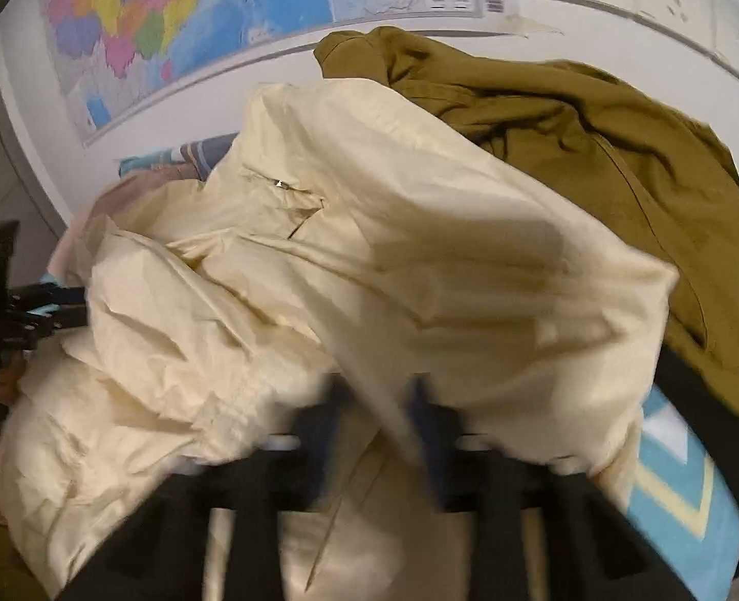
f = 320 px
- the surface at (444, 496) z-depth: 0.065 m.
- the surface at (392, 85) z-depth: 0.163 m.
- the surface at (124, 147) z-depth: 0.474 m.
